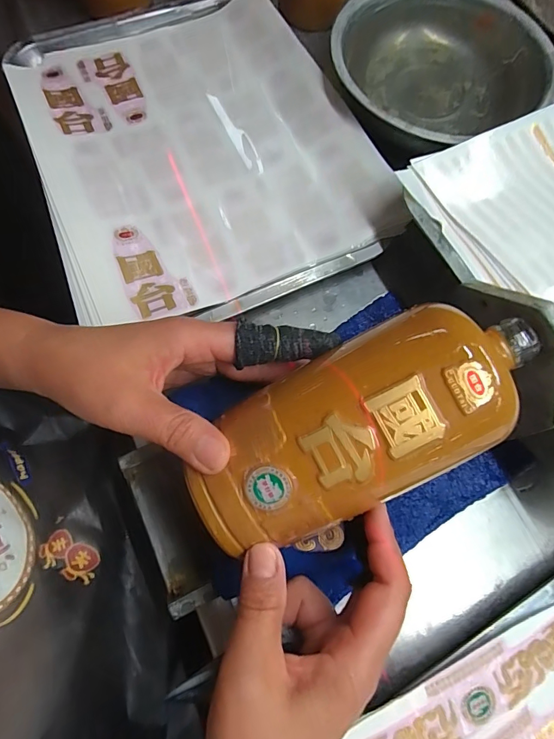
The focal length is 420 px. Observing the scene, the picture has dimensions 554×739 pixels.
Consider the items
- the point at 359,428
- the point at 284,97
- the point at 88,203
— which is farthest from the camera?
the point at 284,97

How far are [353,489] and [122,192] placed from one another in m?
0.313

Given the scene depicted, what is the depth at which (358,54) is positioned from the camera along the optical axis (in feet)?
1.286

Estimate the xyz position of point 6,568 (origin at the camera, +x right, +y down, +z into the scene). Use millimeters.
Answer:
(-154, 113, 237)

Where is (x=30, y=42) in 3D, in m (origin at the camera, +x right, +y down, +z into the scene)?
(-0.236, -0.312, 0.391)

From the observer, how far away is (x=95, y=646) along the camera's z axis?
24.3cm

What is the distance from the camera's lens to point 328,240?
34.9cm

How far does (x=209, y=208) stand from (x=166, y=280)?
81 millimetres

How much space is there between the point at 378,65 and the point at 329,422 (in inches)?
15.22

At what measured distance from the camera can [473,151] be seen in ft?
1.026

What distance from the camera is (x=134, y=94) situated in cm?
39.6

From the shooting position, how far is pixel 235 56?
412 mm

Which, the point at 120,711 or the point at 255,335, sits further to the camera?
the point at 120,711

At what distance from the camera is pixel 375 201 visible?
351 millimetres

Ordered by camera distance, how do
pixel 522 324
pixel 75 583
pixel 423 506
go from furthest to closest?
pixel 423 506, pixel 75 583, pixel 522 324

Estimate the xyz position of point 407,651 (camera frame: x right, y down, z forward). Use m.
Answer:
(0.085, 0.184, 0.275)

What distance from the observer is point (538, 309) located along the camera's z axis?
0.690ft

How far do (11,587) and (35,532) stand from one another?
0.116ft

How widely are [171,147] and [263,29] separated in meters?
0.164

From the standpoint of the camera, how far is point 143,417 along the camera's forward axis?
0.198 m

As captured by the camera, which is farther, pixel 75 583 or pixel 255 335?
pixel 75 583

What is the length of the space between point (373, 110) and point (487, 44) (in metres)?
0.168

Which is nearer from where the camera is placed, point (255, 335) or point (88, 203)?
point (255, 335)
